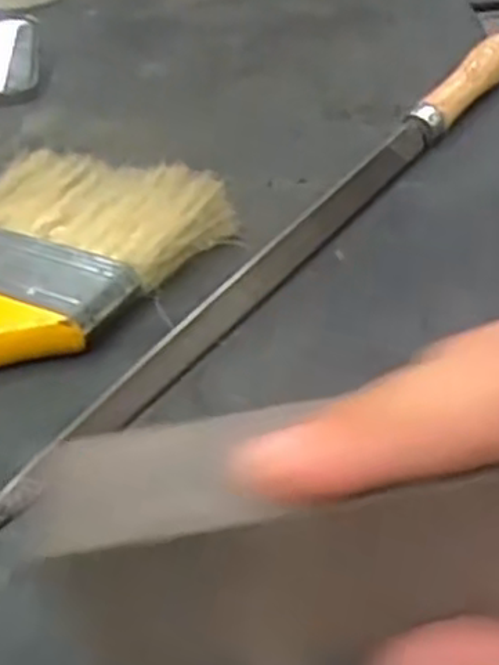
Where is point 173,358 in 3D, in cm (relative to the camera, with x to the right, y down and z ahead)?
(-2.7, 1.0, 32.1)

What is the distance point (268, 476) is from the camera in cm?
14.4

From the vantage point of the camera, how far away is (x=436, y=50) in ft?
1.70

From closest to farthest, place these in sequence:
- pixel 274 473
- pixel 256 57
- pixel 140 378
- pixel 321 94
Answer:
pixel 274 473 → pixel 140 378 → pixel 321 94 → pixel 256 57

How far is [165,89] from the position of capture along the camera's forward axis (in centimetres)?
51.4

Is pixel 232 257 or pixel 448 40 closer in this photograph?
pixel 232 257

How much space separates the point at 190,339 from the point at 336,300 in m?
0.06

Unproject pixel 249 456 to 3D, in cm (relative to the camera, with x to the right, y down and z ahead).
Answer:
(0.0, 2.1, 14.6)

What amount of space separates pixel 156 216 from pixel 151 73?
19.8 cm

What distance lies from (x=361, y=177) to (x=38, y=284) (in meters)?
0.14

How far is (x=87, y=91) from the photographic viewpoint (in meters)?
0.52

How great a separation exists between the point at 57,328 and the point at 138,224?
0.198ft

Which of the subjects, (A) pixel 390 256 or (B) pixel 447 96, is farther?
(B) pixel 447 96

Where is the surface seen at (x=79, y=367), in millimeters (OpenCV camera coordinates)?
(-62, 13, 330)

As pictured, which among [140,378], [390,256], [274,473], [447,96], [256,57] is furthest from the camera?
[256,57]

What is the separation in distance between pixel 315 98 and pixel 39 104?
0.16 metres

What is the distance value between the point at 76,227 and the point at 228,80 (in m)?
0.18

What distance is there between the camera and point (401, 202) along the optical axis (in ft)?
1.25

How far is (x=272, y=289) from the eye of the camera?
1.139 feet

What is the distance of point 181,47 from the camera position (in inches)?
21.76

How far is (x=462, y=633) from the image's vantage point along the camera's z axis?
0.534ft

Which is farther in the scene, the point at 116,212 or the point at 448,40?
the point at 448,40

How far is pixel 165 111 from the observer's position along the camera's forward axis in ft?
1.62
